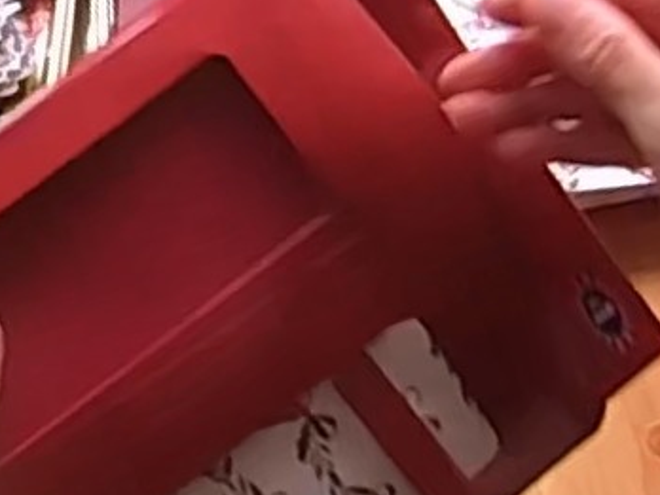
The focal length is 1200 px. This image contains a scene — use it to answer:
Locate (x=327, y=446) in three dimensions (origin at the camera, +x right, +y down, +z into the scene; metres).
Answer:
(-0.001, 0.062, 0.372)

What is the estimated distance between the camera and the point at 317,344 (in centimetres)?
36.6

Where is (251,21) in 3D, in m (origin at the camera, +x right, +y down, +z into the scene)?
(-0.024, -0.065, 0.355)

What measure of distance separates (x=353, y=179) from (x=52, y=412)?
11.4 centimetres

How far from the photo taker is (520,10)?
369mm

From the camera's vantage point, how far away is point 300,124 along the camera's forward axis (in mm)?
355

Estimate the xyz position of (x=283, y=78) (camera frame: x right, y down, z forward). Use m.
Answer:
(-0.014, -0.049, 0.354)

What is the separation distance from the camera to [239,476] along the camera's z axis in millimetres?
368

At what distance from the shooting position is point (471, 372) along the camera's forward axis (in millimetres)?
380

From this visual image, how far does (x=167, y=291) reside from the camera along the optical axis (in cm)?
36.0

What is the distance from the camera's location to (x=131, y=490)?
361 mm

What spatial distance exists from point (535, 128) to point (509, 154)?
0.037 ft

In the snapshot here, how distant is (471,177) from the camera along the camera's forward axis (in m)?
0.363

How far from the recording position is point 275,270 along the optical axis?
36.1cm
